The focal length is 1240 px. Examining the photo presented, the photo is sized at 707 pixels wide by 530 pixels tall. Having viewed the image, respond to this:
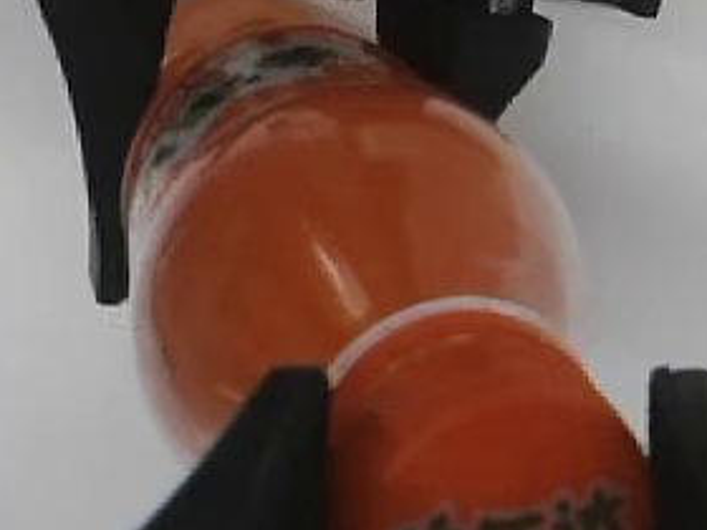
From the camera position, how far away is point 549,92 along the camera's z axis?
349 millimetres

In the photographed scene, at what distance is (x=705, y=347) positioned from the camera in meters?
0.382

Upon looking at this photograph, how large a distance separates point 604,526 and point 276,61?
109mm

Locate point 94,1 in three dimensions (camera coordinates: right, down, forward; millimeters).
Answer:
(-45, -46, 223)

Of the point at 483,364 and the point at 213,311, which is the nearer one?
the point at 483,364

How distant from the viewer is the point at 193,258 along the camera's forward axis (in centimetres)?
15.4

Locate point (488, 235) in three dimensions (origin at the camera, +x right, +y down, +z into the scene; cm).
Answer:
(1.6, -0.3, 14.9)

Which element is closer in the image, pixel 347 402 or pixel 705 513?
pixel 705 513

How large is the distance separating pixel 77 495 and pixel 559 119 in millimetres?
170

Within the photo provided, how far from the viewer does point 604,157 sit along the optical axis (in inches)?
14.09

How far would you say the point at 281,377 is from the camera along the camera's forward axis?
0.389 feet

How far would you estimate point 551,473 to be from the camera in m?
0.108

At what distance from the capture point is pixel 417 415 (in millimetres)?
109

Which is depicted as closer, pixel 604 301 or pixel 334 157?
pixel 334 157

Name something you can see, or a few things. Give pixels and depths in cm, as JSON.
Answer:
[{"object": "bottle", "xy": [326, 210], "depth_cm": 14.8}, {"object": "cap", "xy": [488, 523], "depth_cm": 10.8}]

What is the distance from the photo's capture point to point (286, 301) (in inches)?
5.66

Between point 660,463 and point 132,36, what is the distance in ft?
0.484
